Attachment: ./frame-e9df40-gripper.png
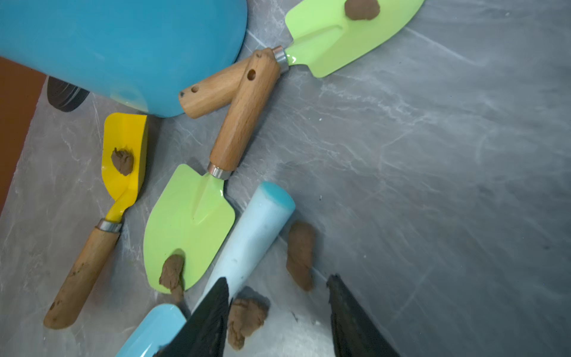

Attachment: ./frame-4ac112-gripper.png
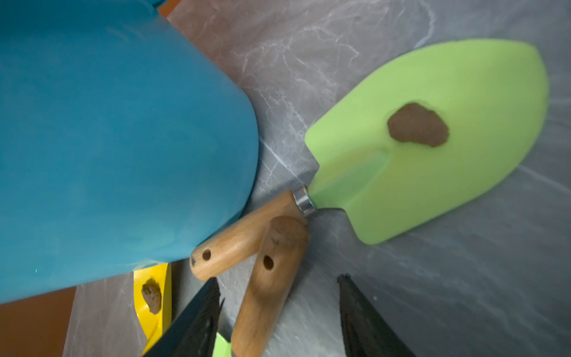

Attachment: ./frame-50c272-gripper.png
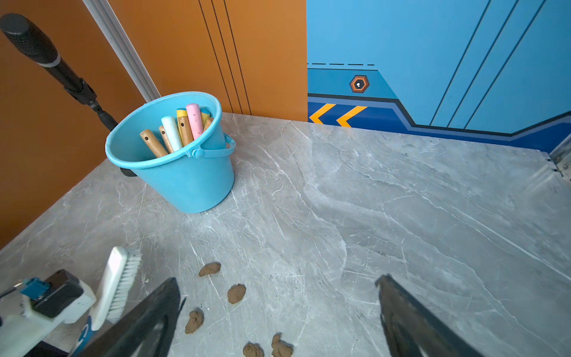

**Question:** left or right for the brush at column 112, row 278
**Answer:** left

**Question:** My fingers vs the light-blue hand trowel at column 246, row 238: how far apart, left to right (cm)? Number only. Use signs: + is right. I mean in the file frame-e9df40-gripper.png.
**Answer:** -2.1

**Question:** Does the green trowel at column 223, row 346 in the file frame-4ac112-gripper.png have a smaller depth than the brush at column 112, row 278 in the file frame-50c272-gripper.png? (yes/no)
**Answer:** Yes.

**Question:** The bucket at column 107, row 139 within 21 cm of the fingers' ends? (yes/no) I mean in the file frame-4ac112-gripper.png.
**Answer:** Yes.

